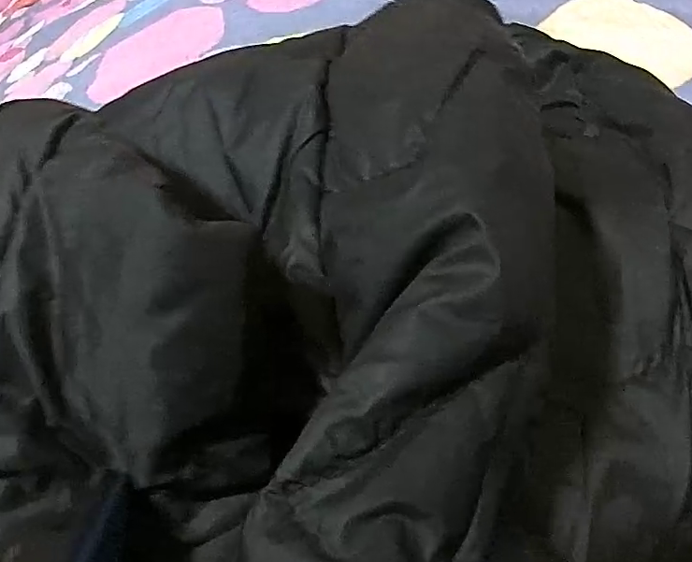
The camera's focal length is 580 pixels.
The spot at [597, 130] and the spot at [397, 537]: which one is nearer to the camera? Answer: the spot at [397, 537]
Compare the depth of the spot at [41, 288] and the spot at [238, 157]; which is closer to the camera? Answer: the spot at [41, 288]
Please report the distance between the lens and the spot at [234, 294]. Answer: 11.6 centimetres
Distance between the spot at [254, 151] and the spot at [234, 294] please Answer: 4.6 centimetres
Which is the far one, the spot at [254, 151] or the spot at [567, 395]? Answer: the spot at [254, 151]
